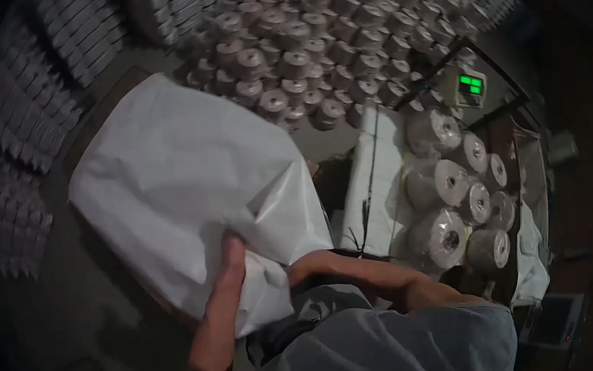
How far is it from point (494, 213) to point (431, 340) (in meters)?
0.919

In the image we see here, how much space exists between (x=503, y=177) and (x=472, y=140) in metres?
0.301

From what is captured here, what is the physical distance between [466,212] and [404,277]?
49.8cm

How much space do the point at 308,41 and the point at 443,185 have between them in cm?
134.7

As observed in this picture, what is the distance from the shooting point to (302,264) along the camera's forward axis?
489 millimetres

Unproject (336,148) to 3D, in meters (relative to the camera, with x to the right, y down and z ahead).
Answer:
(0.316, -0.296, 1.771)

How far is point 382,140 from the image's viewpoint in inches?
33.19

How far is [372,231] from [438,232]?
0.762ft

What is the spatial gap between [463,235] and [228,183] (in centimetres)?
79.0

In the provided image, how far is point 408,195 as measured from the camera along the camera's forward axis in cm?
77.0

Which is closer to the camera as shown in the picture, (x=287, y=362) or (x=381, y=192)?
(x=287, y=362)

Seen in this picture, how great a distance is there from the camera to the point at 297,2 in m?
1.325

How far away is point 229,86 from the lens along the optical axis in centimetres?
147.9

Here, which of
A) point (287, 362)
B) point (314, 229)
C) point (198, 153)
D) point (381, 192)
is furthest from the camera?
point (381, 192)

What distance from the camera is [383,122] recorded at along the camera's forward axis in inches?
33.85

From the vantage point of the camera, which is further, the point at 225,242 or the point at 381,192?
the point at 381,192

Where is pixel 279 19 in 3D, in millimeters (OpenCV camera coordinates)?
(-144, -1202, 1332)

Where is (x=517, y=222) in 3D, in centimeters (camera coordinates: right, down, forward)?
(152.4, 25.4, 99.4)

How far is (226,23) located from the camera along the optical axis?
1290mm

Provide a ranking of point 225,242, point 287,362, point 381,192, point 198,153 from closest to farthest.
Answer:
point 287,362 → point 225,242 → point 198,153 → point 381,192

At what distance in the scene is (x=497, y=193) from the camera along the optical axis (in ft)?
2.401

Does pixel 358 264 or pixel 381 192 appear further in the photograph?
pixel 381 192

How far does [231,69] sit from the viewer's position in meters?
1.489
